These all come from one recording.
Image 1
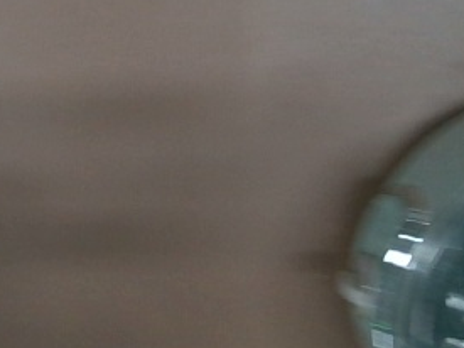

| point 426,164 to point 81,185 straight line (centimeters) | 24.7 |
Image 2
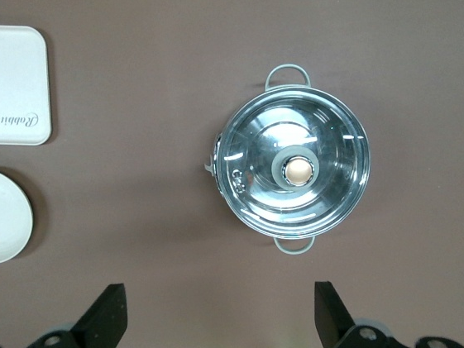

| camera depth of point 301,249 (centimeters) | 58.3 |
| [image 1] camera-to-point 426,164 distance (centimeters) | 43.0 |
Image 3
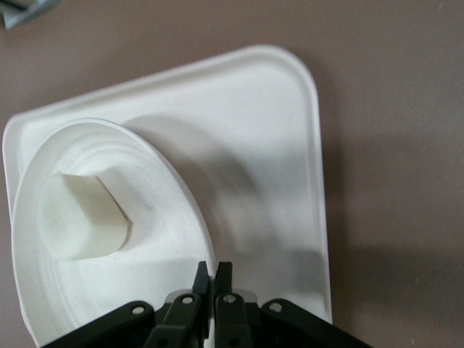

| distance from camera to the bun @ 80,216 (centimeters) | 19.2 |
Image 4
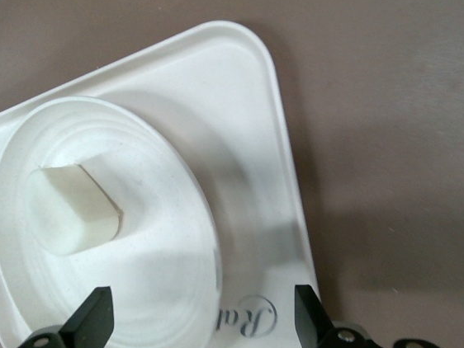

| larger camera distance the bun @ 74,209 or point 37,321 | point 37,321 |
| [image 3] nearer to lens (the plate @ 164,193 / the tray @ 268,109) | tray |
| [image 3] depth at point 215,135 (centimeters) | 17.8 |
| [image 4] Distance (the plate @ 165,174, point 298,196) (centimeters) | 8.6 |
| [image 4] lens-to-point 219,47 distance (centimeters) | 18.6 |
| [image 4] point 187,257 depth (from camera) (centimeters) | 20.7 |
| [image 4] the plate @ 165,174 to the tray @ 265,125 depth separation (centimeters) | 3.0 |
